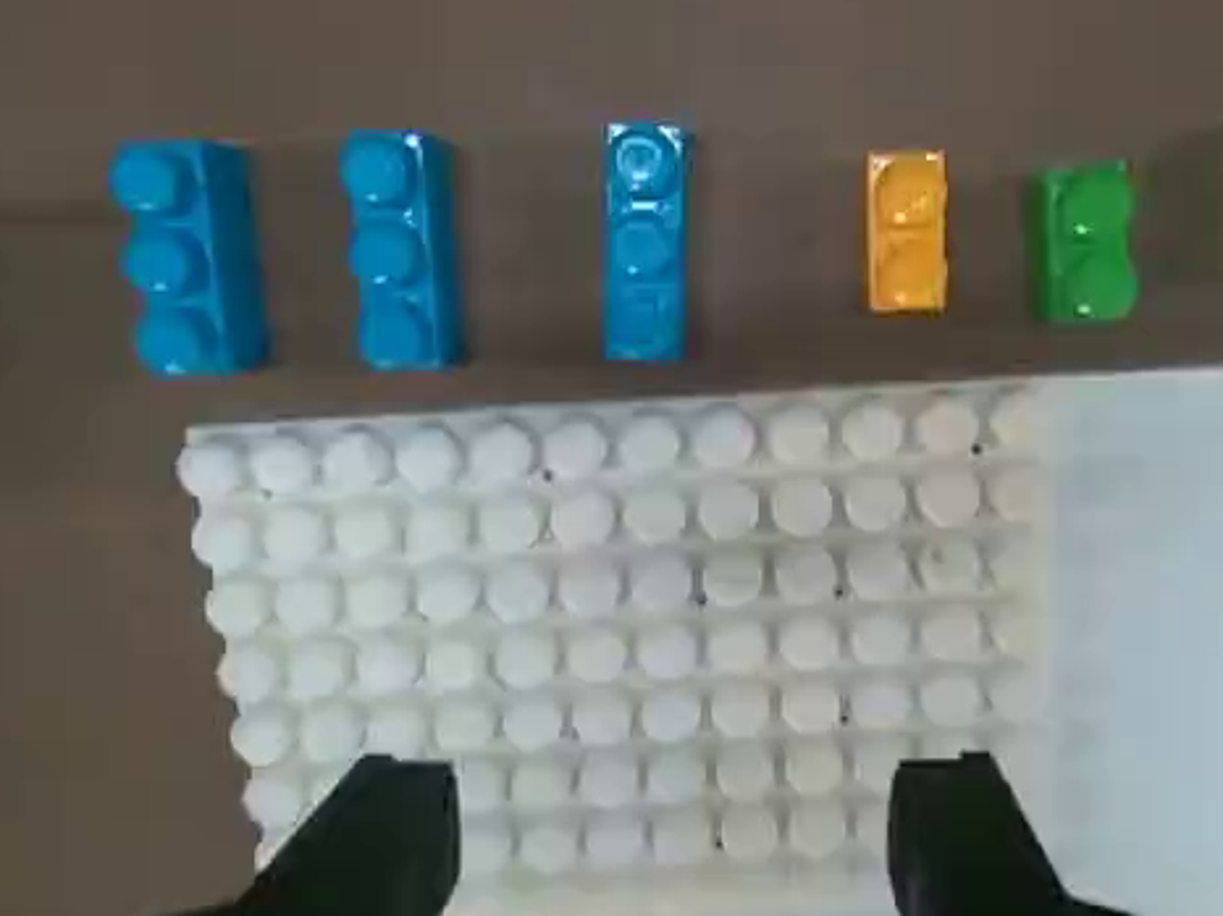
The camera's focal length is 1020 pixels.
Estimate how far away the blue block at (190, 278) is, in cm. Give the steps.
Physical span ≈ 9.1 cm
Opposite edges: (176, 143), (201, 373)
Apparent span = √((201 − 176)² + (373 − 143)²) = 231 px
Depth = focal length × physical span ÷ apparent span = 1020 × 9.1 ÷ 231 = 40.2 cm
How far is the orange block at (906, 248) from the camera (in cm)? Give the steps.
Physical span ≈ 6.0 cm
Opposite edges: (906, 153), (906, 311)
Apparent span = 311 − 153 = 158 px
Depth = focal length × physical span ÷ apparent span = 1020 × 6.0 ÷ 158 = 38.7 cm
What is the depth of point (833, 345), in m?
0.457
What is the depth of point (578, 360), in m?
0.458
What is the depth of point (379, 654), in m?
0.453
